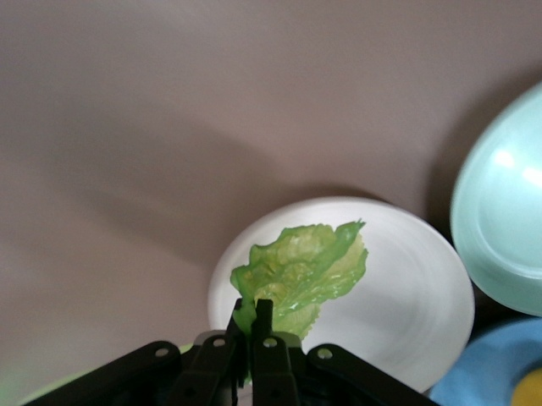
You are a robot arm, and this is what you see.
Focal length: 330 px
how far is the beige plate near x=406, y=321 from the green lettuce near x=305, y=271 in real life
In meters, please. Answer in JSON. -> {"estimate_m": 0.190}
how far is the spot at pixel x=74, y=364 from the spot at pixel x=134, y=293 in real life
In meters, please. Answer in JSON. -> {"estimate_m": 0.136}
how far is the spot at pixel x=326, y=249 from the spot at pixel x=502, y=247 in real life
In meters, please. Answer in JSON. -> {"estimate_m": 0.196}
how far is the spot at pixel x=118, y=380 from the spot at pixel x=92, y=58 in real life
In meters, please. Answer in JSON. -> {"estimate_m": 0.263}
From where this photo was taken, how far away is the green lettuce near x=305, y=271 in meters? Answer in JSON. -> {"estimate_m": 0.167}
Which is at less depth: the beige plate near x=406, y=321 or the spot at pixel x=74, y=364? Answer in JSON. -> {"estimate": "beige plate near x=406, y=321"}
